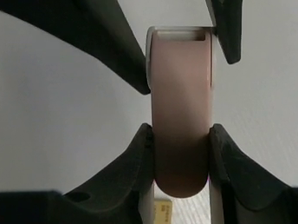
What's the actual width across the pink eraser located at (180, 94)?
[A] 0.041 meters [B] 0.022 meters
B
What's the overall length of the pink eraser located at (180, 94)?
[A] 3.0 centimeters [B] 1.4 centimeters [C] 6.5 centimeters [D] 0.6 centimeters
C
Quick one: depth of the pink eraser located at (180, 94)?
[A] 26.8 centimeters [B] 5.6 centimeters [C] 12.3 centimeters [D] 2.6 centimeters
C
